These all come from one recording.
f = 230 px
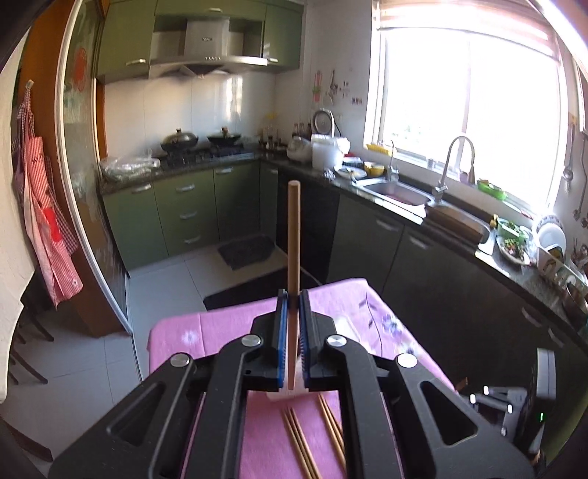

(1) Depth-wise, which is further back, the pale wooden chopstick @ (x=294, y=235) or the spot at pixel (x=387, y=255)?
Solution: the spot at pixel (x=387, y=255)
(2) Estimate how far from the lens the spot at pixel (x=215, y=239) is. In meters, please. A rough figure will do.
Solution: 1.9 metres
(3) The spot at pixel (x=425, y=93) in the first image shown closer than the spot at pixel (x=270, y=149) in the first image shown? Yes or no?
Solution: yes
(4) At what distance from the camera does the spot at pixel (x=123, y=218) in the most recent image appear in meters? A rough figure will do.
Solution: 1.3 metres
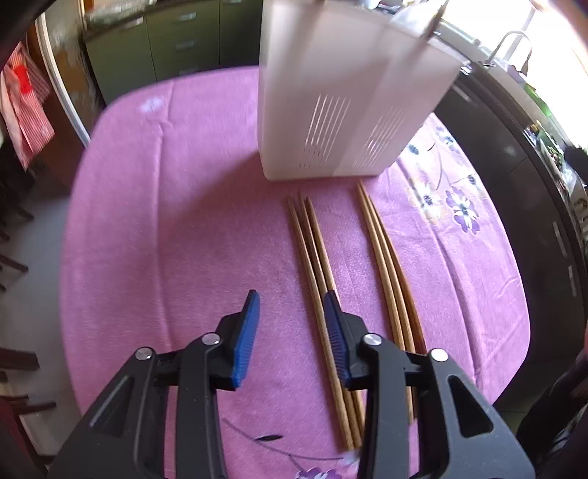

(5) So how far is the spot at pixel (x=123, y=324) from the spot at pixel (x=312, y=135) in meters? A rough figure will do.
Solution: 0.2 metres
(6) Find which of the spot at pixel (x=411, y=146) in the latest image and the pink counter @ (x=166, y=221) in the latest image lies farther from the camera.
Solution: the spot at pixel (x=411, y=146) in the latest image
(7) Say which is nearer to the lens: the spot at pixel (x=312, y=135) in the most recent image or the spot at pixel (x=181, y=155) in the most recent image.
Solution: the spot at pixel (x=312, y=135) in the most recent image
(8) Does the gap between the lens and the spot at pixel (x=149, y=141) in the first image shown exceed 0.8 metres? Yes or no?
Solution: yes
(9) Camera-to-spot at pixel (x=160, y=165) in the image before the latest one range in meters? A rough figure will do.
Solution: 1.5 metres
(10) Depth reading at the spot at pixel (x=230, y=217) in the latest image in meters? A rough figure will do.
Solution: 0.2 metres
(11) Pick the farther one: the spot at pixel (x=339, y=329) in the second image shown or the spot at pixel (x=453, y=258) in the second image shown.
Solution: the spot at pixel (x=453, y=258) in the second image shown
